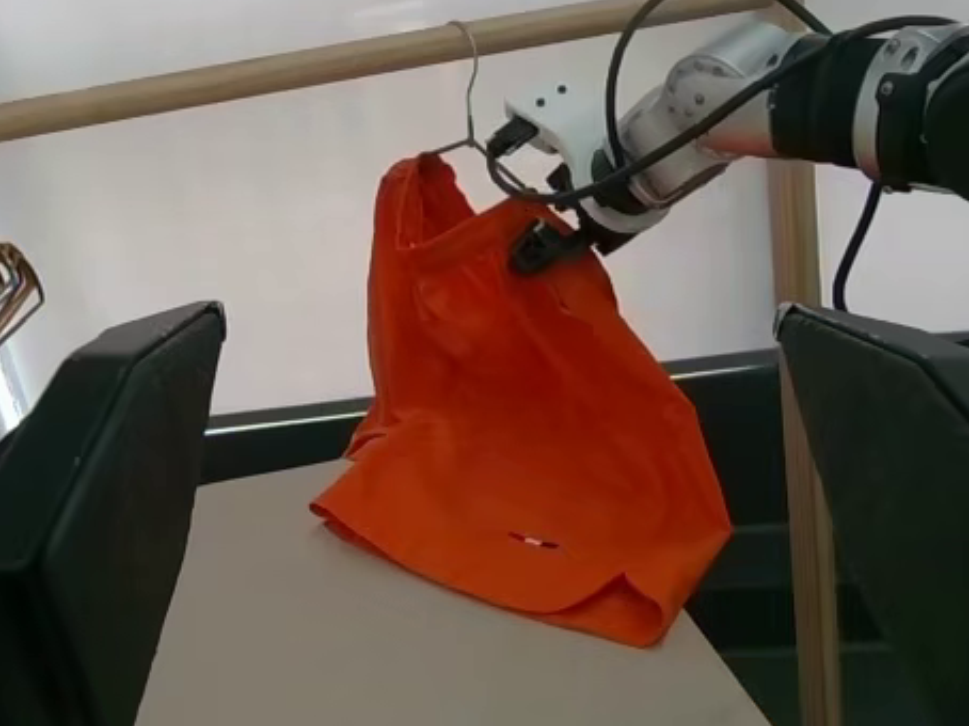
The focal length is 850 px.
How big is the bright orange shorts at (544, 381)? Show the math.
Physical span ≈ 23.0 cm
Edges: (446, 587), (601, 263)
Span in the image = √((601 - 446)² + (587 - 263)²) = 359 px
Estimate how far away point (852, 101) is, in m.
0.359
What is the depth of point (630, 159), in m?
0.480
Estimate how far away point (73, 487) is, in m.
0.066
